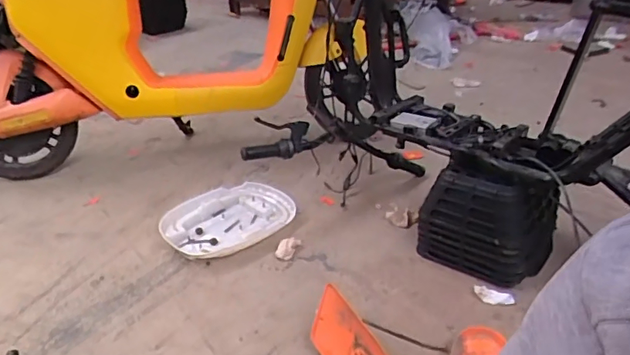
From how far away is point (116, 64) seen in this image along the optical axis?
1.571m

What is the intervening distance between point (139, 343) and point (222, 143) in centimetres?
99.5

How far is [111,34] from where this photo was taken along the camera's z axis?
1.546m

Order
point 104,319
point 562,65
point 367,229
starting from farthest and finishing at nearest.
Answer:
point 562,65
point 367,229
point 104,319

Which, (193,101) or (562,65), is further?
(562,65)

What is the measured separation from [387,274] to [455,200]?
24.4cm

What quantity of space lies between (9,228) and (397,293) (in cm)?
109.1

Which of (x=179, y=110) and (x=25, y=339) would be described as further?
(x=179, y=110)

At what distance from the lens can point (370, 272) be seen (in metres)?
1.239

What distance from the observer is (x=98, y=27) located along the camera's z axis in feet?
5.026

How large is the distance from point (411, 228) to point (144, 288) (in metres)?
0.702

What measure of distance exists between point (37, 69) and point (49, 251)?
0.589 metres

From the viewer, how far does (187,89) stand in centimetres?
165.4

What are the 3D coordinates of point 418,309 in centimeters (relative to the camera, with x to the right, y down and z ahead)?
(22.8, 29.0, 111.7)

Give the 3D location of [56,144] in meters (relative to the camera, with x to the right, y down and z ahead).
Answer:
(-0.856, -0.109, 1.683)

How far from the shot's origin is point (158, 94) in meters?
1.642

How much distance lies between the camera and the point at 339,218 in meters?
1.449

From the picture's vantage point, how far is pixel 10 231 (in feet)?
4.643

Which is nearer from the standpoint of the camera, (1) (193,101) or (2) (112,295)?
(2) (112,295)

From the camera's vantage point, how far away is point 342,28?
1275 mm

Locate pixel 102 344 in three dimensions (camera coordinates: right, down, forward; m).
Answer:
(-0.442, 0.348, 1.056)

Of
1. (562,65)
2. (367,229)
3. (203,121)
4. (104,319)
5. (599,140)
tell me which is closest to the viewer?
(599,140)

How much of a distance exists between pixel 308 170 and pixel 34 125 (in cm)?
84.6
